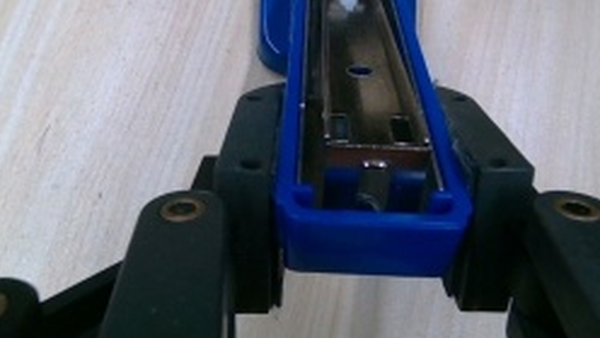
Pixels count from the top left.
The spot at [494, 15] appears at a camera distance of 17.5 cm.
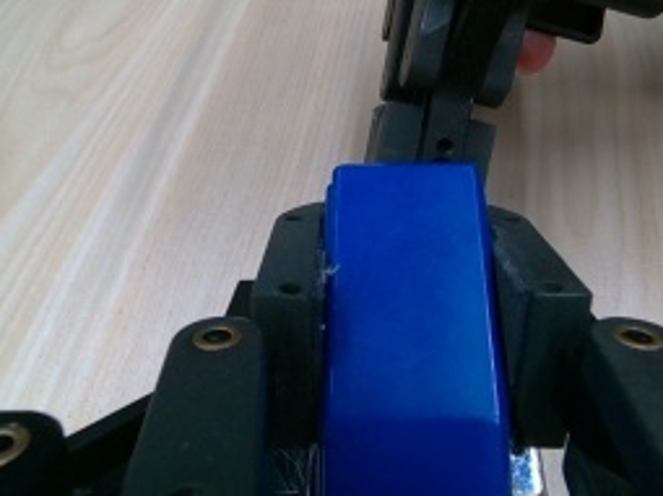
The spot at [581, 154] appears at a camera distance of 17.0 cm.
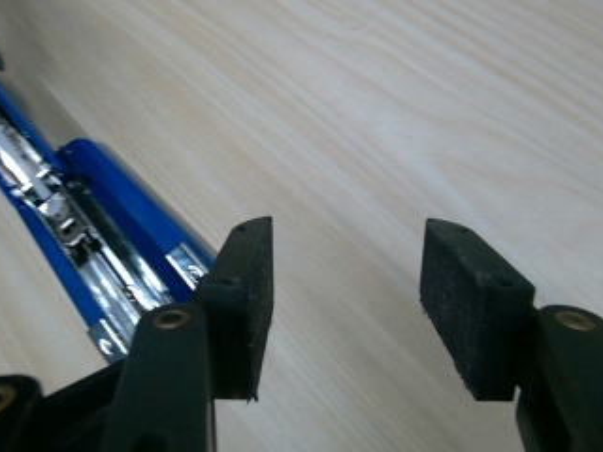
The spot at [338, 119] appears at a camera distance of 19.3 cm.
